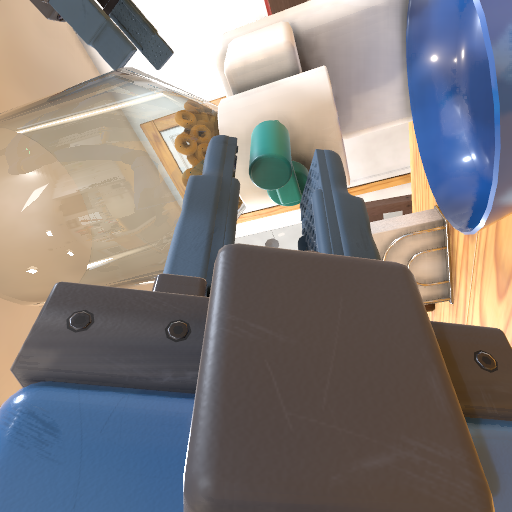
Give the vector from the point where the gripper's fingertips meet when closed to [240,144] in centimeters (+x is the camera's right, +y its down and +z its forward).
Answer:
(-1.5, -2.7, 5.2)

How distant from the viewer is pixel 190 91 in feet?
7.802

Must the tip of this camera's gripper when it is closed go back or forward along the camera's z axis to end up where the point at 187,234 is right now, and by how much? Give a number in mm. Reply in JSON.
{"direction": "back", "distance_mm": 53}

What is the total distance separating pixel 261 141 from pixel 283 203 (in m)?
0.052

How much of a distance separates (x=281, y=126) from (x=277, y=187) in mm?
30

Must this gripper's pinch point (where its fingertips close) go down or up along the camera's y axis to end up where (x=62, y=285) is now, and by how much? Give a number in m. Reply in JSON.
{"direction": "down", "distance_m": 0.040}

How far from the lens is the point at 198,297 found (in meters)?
0.076

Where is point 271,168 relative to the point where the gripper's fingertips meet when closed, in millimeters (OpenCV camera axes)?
(0, -1, -3)

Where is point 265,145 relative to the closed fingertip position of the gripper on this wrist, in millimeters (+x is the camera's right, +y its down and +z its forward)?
(-2, -10, -3)

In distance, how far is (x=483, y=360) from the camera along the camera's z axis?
7.4cm

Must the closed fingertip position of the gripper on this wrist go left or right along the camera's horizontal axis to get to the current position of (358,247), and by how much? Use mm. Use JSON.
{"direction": "right", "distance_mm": 23}

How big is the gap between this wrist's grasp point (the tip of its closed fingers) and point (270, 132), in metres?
0.019

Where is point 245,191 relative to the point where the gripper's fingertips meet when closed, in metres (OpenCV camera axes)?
(-0.012, -0.004, 0.066)

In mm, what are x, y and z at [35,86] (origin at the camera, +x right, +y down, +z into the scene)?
(-1098, -844, 1854)

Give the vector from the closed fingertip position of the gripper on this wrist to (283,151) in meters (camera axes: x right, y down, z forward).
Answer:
(0.005, -0.008, -0.003)

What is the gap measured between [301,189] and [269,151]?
0.056 meters

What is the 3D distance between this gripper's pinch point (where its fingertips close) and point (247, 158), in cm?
5.8

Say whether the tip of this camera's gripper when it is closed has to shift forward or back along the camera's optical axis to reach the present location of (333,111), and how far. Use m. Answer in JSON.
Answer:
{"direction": "forward", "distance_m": 0.039}

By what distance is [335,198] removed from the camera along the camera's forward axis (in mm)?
122

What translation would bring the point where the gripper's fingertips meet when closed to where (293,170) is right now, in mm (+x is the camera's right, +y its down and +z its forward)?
(13, -9, 34)
